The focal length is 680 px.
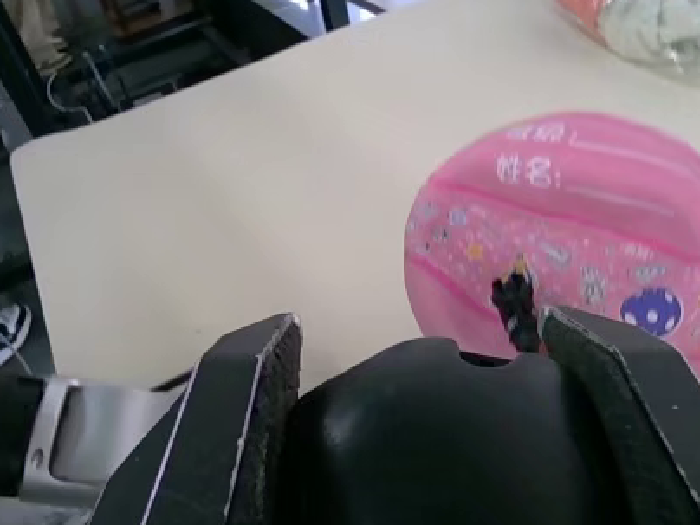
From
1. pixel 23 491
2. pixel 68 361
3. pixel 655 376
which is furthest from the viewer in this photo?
pixel 68 361

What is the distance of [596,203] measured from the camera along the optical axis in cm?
33.0

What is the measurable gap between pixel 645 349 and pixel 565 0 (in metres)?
0.708

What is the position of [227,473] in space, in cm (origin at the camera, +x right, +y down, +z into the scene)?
(-1.1, 2.0, 6.2)

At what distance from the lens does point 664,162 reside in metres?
0.307

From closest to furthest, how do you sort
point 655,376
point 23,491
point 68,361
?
1. point 655,376
2. point 23,491
3. point 68,361

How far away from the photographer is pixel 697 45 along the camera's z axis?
0.593 metres

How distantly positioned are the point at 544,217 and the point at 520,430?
0.291m

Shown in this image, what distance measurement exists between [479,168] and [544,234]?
48 millimetres

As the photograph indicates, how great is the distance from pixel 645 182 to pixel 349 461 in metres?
0.283

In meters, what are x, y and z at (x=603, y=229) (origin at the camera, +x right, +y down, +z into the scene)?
(0.126, -0.016, 0.333)

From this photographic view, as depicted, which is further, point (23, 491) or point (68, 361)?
point (68, 361)

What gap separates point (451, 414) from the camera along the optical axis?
0.075m

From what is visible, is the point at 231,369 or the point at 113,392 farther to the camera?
the point at 113,392

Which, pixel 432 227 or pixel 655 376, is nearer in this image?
pixel 655 376

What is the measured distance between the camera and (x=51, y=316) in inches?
21.25

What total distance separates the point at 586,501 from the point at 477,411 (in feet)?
0.048

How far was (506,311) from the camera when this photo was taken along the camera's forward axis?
30.8 centimetres

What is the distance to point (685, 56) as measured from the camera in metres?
0.601

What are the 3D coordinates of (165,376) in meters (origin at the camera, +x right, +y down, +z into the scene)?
(-0.127, 0.079, 0.464)

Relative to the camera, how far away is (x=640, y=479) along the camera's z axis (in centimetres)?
6.6

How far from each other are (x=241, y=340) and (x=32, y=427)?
25.8cm

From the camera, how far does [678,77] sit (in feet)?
2.001
